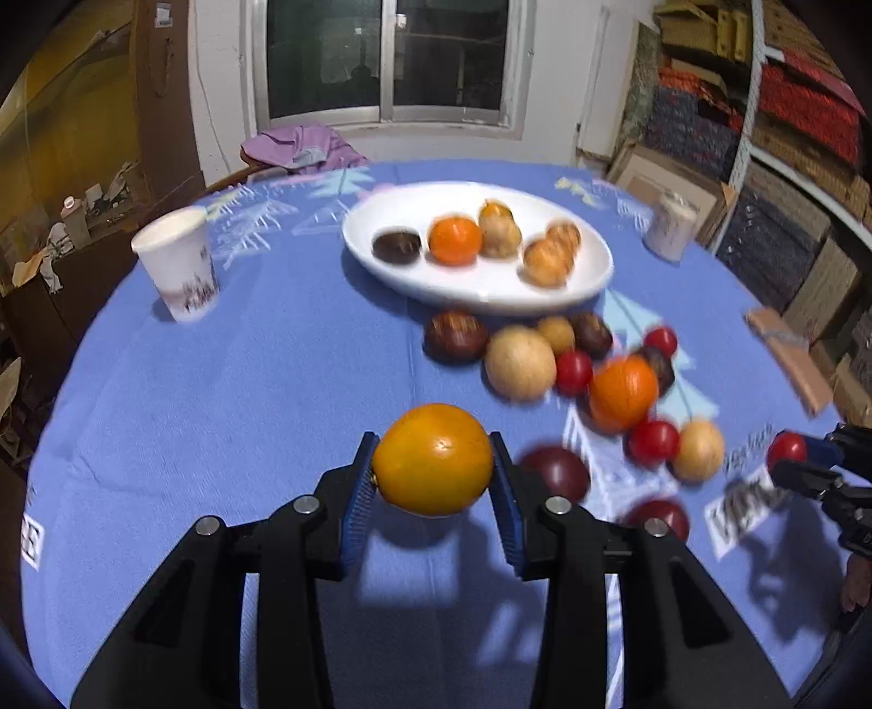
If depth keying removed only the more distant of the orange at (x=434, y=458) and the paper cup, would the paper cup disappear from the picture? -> yes
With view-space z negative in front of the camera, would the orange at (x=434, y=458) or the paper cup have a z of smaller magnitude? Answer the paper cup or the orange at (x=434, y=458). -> the orange
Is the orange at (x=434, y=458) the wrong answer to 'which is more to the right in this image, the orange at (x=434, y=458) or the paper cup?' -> no
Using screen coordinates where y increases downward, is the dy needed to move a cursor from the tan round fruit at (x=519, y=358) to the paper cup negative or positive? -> negative
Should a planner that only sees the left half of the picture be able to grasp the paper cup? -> yes
